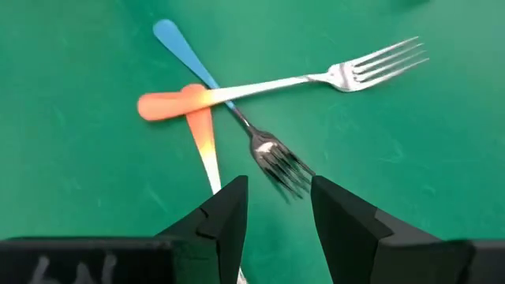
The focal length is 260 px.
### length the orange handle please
Around 0.051 m, longest side.

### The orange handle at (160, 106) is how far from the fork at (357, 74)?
About 0.150 m, straight-line.

